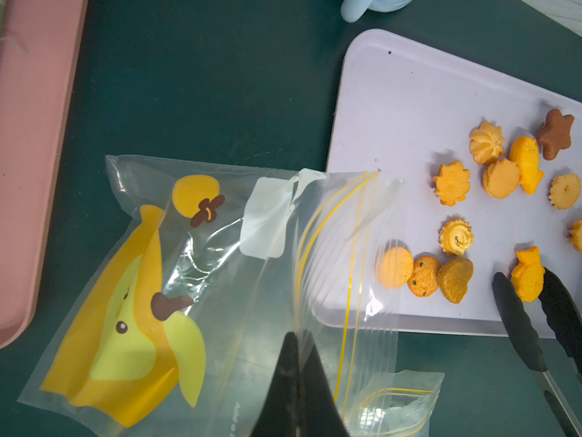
Operator: Which sits in front relative to the camera, the spot at (447, 66) or the spot at (99, 78)?
Robot: The spot at (99, 78)
Operator: What is the depth value of the spot at (383, 104)?
Robot: 23.9 centimetres
Operator: Depth of the spot at (548, 95) from the viewer?
Robot: 27.3 centimetres
Operator: What distance separates the spot at (92, 242) from the camera?
Robot: 20.7 centimetres
Operator: How far does the spot at (399, 253) lie from the point of view of this shot?
Robot: 25.9 centimetres
